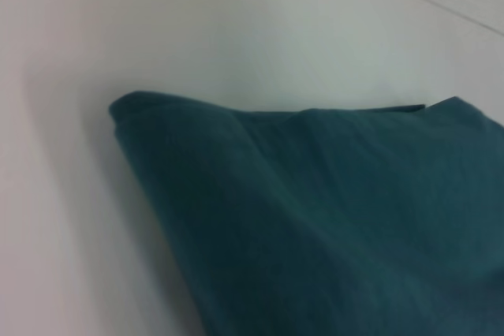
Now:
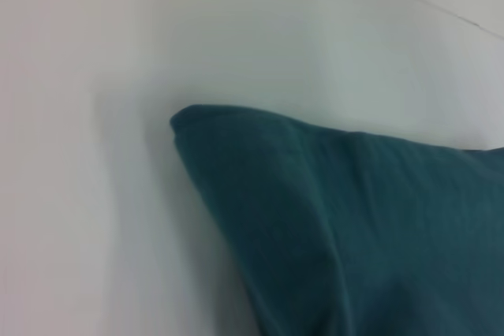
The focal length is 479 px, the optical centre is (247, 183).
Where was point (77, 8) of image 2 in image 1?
out of view
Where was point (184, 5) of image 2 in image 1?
out of view
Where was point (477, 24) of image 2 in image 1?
out of view
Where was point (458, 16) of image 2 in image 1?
out of view
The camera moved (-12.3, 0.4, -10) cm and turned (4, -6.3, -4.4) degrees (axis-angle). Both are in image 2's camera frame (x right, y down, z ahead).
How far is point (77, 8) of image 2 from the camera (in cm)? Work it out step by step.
Match in image 1: out of view, so can't triangulate
Depth ~ 21.6 cm
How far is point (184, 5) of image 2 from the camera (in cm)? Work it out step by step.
Match in image 1: out of view, so can't triangulate
Depth ~ 25.0 cm
